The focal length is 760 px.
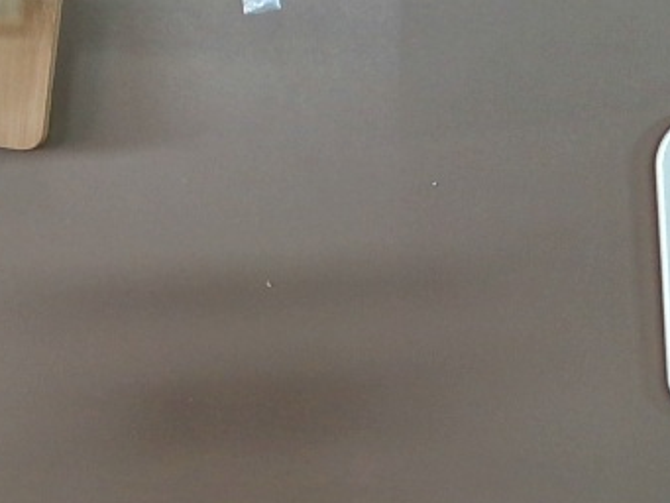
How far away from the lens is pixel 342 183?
52.0 cm

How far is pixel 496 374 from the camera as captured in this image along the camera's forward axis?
554 mm

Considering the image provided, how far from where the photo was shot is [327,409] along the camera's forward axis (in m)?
0.55

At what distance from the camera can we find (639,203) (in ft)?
1.78

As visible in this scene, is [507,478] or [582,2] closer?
[582,2]

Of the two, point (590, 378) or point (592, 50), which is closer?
point (592, 50)

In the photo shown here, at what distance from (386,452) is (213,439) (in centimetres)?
12.6

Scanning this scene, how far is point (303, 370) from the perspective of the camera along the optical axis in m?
0.54

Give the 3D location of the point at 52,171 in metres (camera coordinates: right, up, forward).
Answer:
(-0.191, 0.054, 0.499)

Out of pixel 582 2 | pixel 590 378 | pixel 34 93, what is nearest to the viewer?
pixel 34 93

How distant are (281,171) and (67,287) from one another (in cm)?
16.8

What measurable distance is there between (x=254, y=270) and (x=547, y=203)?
205 mm

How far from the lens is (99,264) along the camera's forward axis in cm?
51.2

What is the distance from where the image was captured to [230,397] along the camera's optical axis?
0.54 metres

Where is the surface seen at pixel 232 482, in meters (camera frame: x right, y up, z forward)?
(-0.075, -0.169, 0.547)

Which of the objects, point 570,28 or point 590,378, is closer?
point 570,28

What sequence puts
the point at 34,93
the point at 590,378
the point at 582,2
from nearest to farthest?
1. the point at 34,93
2. the point at 582,2
3. the point at 590,378

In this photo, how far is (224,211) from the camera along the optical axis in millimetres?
515

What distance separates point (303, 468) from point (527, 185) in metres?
0.25

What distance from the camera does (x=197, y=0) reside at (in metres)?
0.49

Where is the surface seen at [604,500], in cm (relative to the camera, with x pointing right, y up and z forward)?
(19.8, -18.5, 57.8)

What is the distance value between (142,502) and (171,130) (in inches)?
10.61

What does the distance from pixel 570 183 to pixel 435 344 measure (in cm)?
14.4
